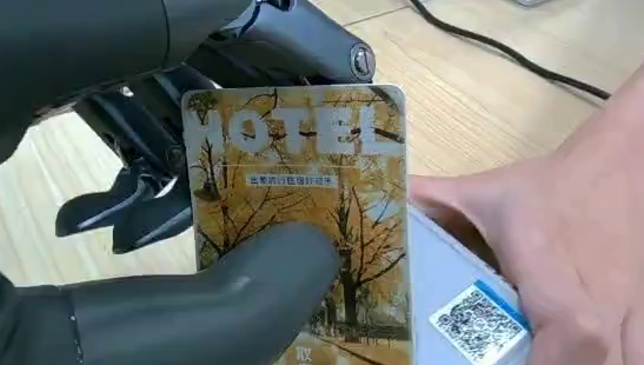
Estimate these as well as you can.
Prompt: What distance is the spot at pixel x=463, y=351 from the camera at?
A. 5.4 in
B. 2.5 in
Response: A.

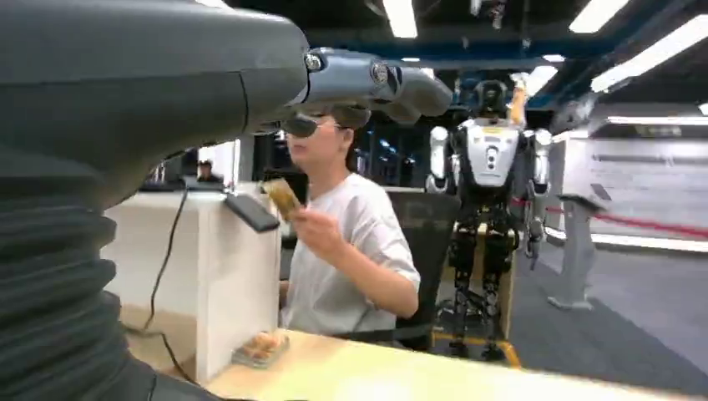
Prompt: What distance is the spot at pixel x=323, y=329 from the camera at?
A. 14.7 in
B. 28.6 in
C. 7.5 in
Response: B.

